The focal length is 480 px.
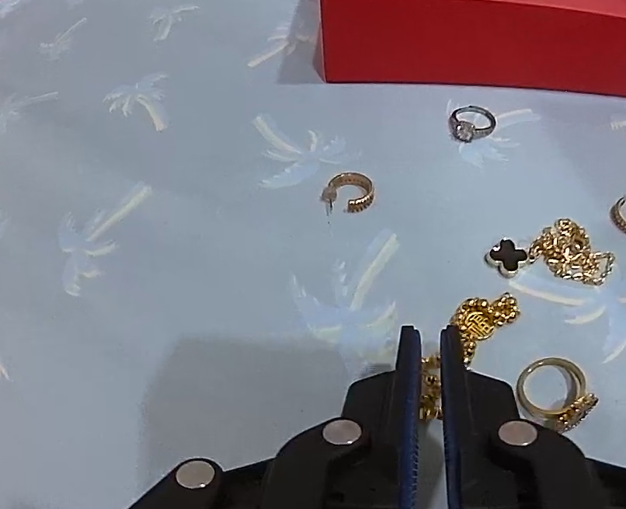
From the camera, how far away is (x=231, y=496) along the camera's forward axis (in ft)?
0.24

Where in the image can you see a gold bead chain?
(480,321)

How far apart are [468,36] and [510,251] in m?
0.10

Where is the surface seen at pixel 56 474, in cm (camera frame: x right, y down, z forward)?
(-8.6, 6.9, 12.6)

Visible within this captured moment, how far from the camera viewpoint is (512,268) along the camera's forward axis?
0.494 ft

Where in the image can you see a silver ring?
(471, 121)

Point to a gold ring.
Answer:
(554, 385)

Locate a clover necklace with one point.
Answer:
[551, 254]

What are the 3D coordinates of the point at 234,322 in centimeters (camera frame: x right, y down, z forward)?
(-2.6, 2.2, 15.2)

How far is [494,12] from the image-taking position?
0.18 m

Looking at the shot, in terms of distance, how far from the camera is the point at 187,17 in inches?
11.07

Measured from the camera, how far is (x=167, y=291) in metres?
0.16

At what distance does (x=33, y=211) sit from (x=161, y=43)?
0.13 meters

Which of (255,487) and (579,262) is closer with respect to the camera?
(255,487)

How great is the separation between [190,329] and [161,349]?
1.2cm

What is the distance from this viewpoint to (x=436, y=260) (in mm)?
158

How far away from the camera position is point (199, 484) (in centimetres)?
7.0

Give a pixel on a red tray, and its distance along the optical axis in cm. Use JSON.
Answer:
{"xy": [537, 43], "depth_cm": 18.8}

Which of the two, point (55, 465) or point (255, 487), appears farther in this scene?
point (55, 465)

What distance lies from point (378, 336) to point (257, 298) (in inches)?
1.63

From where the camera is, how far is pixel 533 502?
0.195ft

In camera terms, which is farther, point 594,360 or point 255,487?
point 594,360
